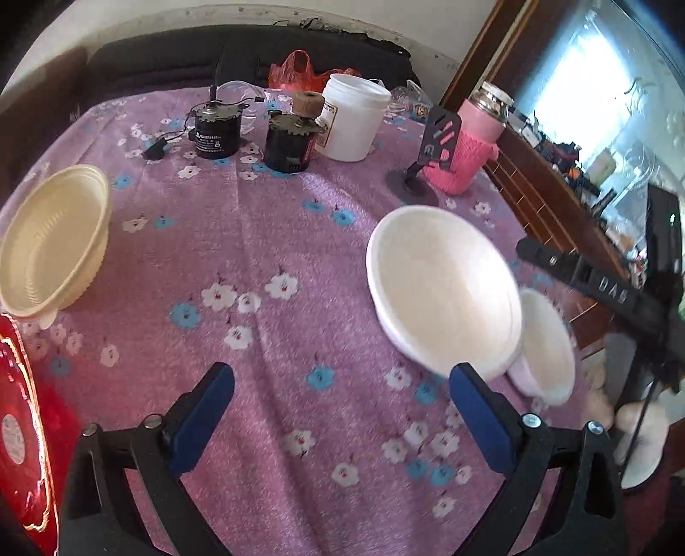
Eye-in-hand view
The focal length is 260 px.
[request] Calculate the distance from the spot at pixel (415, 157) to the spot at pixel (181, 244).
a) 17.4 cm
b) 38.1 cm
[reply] b
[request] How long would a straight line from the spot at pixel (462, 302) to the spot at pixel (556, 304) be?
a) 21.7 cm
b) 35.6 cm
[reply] a
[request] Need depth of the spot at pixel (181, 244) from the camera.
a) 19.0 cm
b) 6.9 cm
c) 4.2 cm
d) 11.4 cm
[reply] a
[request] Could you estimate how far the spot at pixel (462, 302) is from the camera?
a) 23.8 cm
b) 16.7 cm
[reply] a
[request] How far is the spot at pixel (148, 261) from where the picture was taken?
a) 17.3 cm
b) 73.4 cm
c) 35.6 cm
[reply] a
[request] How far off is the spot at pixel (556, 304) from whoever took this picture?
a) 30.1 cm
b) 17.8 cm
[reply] a
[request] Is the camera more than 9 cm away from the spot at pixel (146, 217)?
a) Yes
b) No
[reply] a
